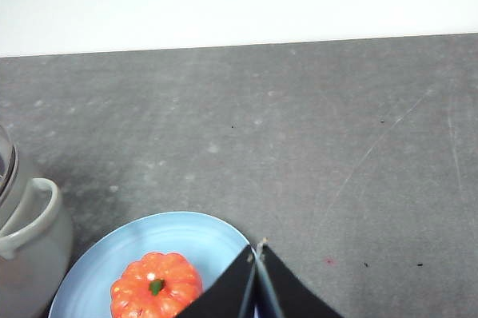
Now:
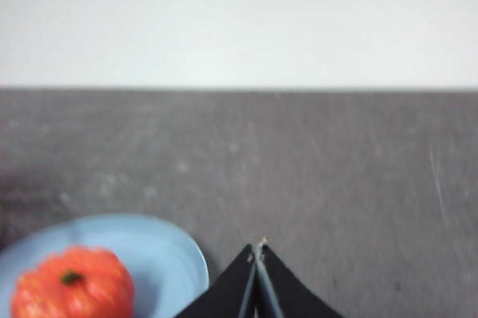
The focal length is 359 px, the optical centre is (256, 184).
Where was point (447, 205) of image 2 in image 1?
[463, 179]
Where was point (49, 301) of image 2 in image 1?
[144, 307]
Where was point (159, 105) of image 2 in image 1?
[176, 72]
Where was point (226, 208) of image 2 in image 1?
[262, 192]
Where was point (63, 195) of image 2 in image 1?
[112, 187]
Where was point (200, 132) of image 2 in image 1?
[222, 104]
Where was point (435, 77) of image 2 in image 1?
[454, 20]
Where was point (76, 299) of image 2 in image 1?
[165, 303]
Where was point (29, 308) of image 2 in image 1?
[130, 314]
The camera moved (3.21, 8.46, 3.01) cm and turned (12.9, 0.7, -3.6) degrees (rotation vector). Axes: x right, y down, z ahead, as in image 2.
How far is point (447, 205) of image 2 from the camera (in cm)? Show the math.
Match in image 1: (463, 179)
Lens distortion: small
With the camera's turn undone = (463, 179) rotated by (-12.9, -0.7, 3.6) degrees = (460, 274)
Parallax in y = 274 − 205 = 69 px
Pixels from centre = 274 − 184 = 90 px
Depth = (focal length × move down − pixels from centre × move ahead) ÷ parallax = (359 × 8.46 − 90 × 3.01) ÷ 69 = (3037.14 − 270.9) ÷ 69 = 2766.24 ÷ 69 = 40.1 cm
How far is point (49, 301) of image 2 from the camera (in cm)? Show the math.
Match in image 1: (144, 307)
Lens distortion: small
With the camera's turn undone = (144, 307) rotated by (-12.9, -0.7, 3.6) degrees = (115, 399)
Parallax in y = 399 − 301 = 98 px
Pixels from centre = 399 − 184 = 215 px
Depth = (focal length × move down − pixels from centre × move ahead) ÷ parallax = (359 × 8.46 − 215 × 3.01) ÷ 98 = (3037.14 − 647.15) ÷ 98 = 2389.99 ÷ 98 = 24.4 cm
